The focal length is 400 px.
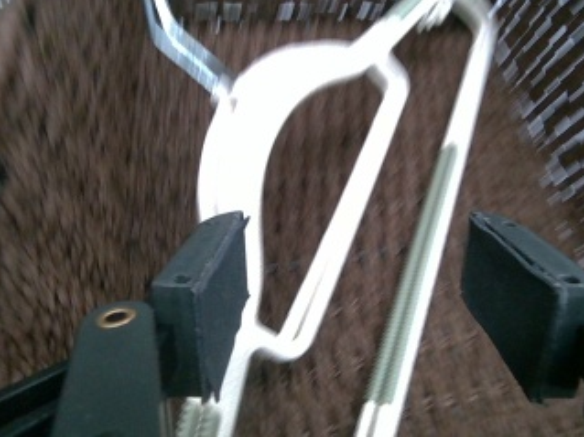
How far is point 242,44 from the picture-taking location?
271mm

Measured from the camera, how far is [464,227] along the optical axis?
228mm

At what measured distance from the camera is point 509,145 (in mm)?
256

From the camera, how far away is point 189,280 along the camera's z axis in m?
0.07

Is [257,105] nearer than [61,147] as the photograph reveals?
No

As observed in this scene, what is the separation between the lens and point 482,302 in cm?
9.0

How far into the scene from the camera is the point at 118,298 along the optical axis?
18.3cm

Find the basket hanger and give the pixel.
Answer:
(328,181)

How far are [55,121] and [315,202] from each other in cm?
13.5

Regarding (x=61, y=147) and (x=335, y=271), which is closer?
(x=61, y=147)

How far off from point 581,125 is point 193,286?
254 mm

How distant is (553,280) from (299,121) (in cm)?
20.2

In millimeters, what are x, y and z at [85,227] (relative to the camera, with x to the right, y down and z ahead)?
(-76, 3, 150)

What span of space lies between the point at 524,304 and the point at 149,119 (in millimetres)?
225

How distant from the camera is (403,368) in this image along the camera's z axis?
0.19 metres

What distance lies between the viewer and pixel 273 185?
0.23 m

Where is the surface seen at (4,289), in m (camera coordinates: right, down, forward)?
(-0.068, 0.017, 0.097)

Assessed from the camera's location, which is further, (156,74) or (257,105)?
(156,74)
